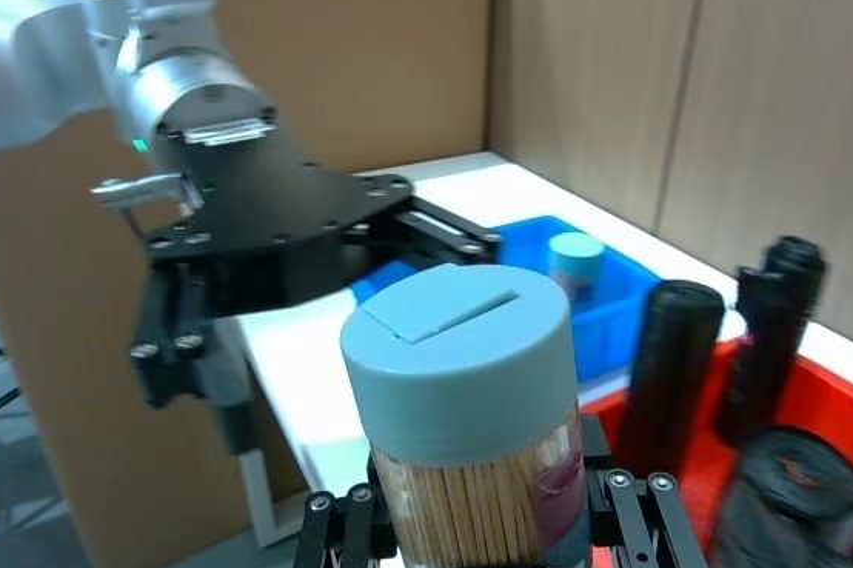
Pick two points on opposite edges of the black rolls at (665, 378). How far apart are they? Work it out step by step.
Actual size ≈ 3.8 cm
Endpoints: (632, 371), (701, 387)
Apparent size = √((701 - 632)² + (387 - 371)²) = 71 px
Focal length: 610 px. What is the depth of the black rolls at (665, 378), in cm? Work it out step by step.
Depth = focal length × actual size / apparent size = 610 × 3.8 / 71 = 32.6 cm
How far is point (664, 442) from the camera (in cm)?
35.0
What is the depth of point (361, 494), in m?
0.14
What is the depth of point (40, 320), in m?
0.74
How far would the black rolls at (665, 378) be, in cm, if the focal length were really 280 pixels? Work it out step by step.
Depth = focal length × actual size / apparent size = 280 × 3.8 / 71 = 15.0 cm
